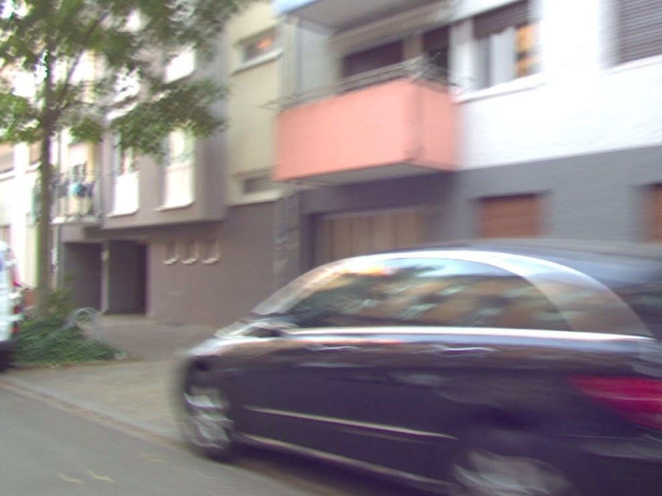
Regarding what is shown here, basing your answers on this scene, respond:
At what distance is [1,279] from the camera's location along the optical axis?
10020 millimetres

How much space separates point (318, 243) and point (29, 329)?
5016 mm

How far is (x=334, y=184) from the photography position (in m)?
11.4

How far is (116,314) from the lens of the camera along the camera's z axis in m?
19.6

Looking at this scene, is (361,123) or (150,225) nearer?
(361,123)

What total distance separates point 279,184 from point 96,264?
11.4m

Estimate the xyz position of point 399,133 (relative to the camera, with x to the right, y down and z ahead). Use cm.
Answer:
(95, -153, 908)

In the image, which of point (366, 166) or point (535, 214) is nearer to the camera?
point (535, 214)

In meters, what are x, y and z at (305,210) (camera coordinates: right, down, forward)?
(-0.44, -0.70, 12.62)

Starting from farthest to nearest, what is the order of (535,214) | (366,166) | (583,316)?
(366,166) > (535,214) > (583,316)

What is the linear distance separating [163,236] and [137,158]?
189 centimetres

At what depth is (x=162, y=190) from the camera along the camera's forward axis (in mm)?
15903

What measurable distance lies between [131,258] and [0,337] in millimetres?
10129

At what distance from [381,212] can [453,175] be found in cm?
203

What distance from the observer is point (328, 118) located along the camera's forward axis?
1025cm

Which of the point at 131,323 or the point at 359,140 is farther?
the point at 131,323

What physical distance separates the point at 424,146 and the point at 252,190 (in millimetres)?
5761

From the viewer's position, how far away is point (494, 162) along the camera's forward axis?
30.6 feet

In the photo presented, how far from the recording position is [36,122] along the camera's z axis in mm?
12422

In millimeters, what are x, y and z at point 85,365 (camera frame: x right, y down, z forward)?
(-3670, 1738, 10769)

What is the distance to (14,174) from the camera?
24971 millimetres

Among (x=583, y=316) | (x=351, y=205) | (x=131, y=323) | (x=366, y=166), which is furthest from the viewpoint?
(x=131, y=323)

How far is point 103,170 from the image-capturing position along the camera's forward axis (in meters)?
20.3
